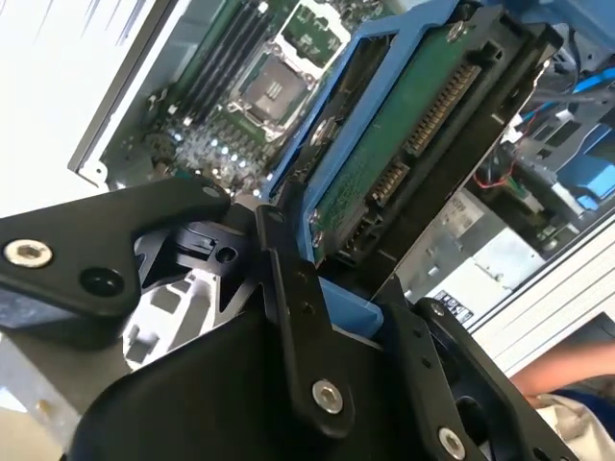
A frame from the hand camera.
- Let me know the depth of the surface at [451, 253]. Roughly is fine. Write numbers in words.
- sixteen inches
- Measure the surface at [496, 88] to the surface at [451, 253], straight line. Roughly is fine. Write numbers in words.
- thirteen inches
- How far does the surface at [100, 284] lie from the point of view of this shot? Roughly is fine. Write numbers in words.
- three inches
